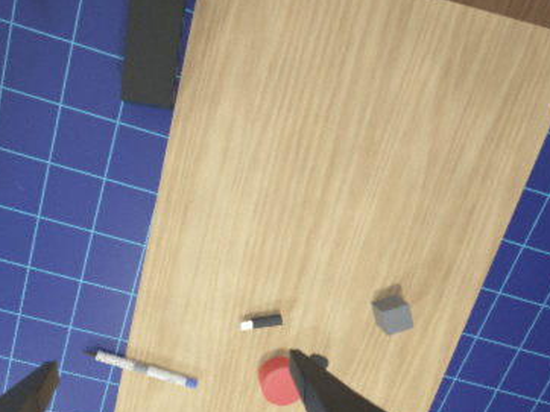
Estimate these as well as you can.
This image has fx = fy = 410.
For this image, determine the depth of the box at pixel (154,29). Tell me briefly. 34.9 cm, roughly.
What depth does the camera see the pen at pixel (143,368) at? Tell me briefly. Estimated at 42.1 cm.
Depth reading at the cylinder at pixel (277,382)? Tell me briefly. It's roughly 44.0 cm from the lens.
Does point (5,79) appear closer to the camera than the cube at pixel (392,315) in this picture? Yes
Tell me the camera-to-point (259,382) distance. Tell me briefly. I'd say 45.7 cm.
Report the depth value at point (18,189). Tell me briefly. I'd estimate 37.8 cm.
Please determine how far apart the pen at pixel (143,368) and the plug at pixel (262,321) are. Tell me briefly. They're about 14.2 cm apart.
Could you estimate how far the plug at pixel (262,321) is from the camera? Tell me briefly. That's 44.0 cm.
